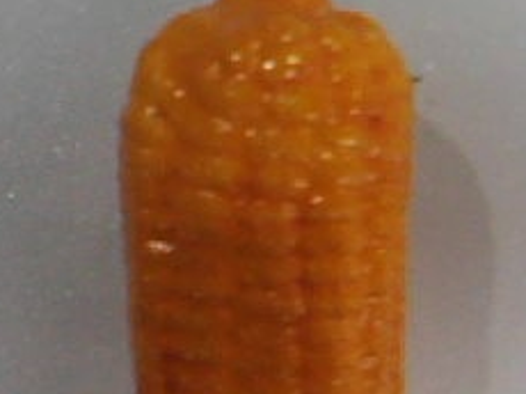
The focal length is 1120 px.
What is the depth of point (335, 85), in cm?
16.1
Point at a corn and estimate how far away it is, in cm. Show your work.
Pixel: (271, 115)
Edges: (138, 367), (403, 367)
Size in the image = 403 − 138 = 265 px
Actual size ≈ 4.0 cm
Depth = focal length × actual size ÷ size in the image = 1120 × 4.0 ÷ 265 = 16.9 cm
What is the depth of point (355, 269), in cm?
16.3
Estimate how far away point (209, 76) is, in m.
0.161
